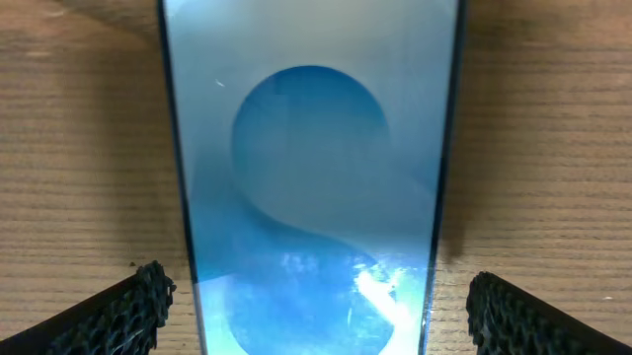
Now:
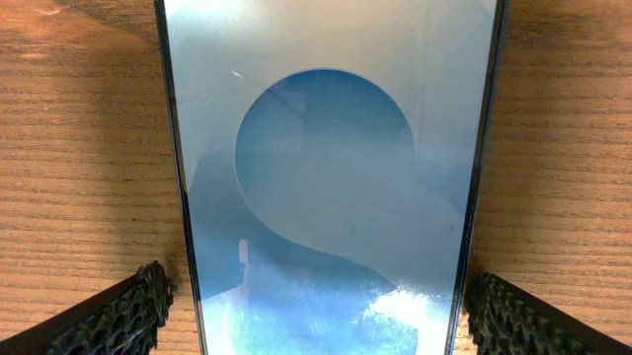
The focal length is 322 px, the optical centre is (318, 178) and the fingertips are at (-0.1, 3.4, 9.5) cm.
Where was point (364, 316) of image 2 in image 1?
[350, 290]
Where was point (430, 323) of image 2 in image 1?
[408, 295]
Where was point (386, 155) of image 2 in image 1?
[365, 142]
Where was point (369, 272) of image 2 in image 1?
[354, 251]
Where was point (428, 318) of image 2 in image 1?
[406, 290]
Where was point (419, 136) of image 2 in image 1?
[393, 125]
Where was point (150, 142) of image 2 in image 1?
[150, 135]
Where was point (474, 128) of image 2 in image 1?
[441, 115]
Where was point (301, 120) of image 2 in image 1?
[288, 115]
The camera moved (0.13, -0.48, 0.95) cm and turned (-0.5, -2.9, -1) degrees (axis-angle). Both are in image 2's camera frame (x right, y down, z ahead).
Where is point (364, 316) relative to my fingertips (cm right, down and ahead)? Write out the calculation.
Match in image 1: (350, 290)
Lens distortion: small
Corrected for the turn = (350, 290) rotated by (0.5, 2.9, 1) degrees = (364, 288)
Disparity in y = 288 − 316 = -28 px
Pixels from centre = 288 − 178 = 110 px
Depth = (focal length × move down − pixels from centre × move ahead) / disparity = (322 × (-0.48) − 110 × 0.95) / (-28) = (-154.56 − 104.5) / (-28) = -259.06 / (-28) = 9.3 cm
Right of the camera = (x − centre x) × depth / focal length = (364 − 318) × 9.3 / 322 = 1.3 cm
Down from the camera = (y − centre y) × depth / focal length = (316 − 178) × 9.3 / 322 = 4.0 cm
Offset = (right, down, depth) − fingertips = (1.3, 4.0, 9.3) − (-0.1, 3.4, 9.5) = (1.4, 0.6, -0.2) cm
Would the fingertips close on that exact spot? yes
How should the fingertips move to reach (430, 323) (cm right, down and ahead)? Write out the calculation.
Match in image 1: (408, 295)
Lens distortion: small
Corrected for the turn = (408, 295) rotated by (0.5, 2.9, 1) degrees = (423, 295)
Disparity in y = 295 − 323 = -28 px
Pixels from centre = 295 − 178 = 117 px
Depth = (focal length × move down − pixels from centre × move ahead) / disparity = (322 × (-0.48) − 117 × 0.95) / (-28) = (-154.56 − 111.15) / (-28) = -265.71 / (-28) = 9.5 cm
Right of the camera = (x − centre x) × depth / focal length = (430 − 318) × 9.5 / 322 = 3.3 cm
Down from the camera = (y − centre y) × depth / focal length = (323 − 178) × 9.5 / 322 = 4.3 cm
Offset = (right, down, depth) − fingertips = (3.3, 4.3, 9.5) − (-0.1, 3.4, 9.5) = (3.4, 0.9, 0.0) cm
Would the fingertips close on that exact spot? maybe
